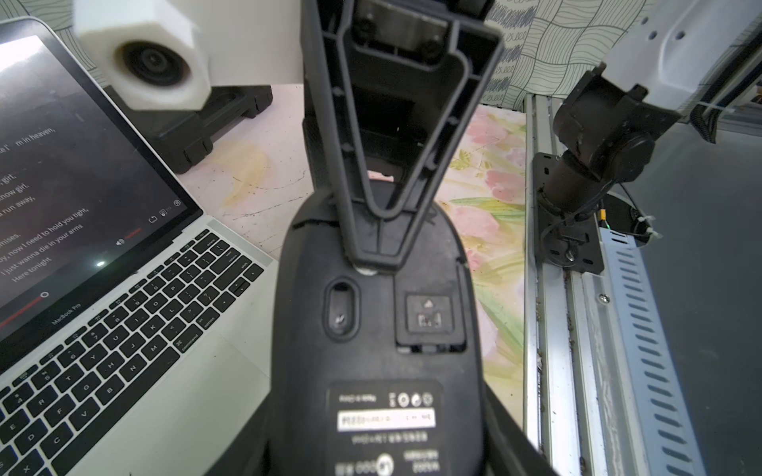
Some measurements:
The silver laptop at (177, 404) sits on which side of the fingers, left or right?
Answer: The silver laptop at (177, 404)? left.
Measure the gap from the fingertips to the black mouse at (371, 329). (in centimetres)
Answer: That's about 4.1 centimetres.
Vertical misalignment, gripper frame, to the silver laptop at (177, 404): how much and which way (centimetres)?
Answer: A correction of 12.8 centimetres down.
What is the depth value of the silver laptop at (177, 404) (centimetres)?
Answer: About 21.8 centimetres from the camera.
